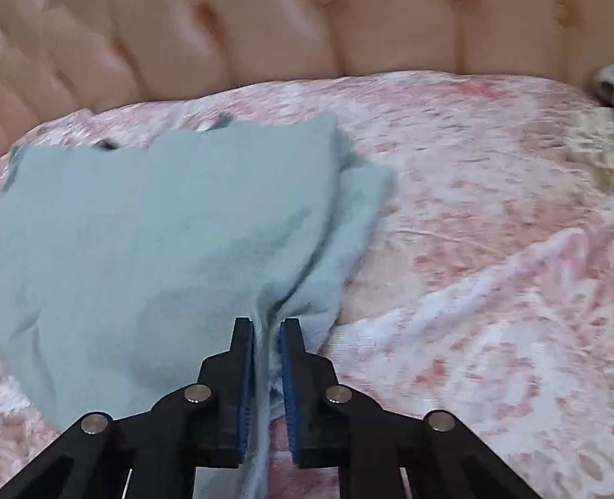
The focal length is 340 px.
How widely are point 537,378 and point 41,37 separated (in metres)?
0.592

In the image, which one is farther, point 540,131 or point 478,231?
point 540,131

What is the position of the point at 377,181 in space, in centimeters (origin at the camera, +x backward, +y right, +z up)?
(-17.0, 3.7, 3.5)

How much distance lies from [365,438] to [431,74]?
314 mm

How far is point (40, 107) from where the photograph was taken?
386mm

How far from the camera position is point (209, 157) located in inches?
7.62

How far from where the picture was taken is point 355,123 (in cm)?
22.1

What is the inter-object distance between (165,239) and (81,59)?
0.368m

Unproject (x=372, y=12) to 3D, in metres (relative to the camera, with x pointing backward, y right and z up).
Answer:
(-0.257, 0.070, 0.222)

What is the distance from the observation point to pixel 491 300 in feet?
0.402

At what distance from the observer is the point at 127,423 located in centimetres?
6.4

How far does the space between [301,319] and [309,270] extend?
0.073ft

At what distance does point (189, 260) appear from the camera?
15.1cm

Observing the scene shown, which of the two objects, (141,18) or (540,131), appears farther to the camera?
(141,18)

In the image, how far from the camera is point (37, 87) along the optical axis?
0.353m

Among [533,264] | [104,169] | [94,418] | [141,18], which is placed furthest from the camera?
[141,18]

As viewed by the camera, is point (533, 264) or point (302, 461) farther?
point (533, 264)

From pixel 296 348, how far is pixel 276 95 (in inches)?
10.01

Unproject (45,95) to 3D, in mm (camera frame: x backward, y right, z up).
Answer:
(-365, -403, 243)

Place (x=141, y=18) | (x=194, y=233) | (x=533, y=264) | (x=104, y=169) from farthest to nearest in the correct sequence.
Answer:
(x=141, y=18), (x=104, y=169), (x=194, y=233), (x=533, y=264)

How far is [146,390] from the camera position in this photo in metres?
0.118

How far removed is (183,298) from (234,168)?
8.2 centimetres

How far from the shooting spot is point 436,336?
12.1 cm
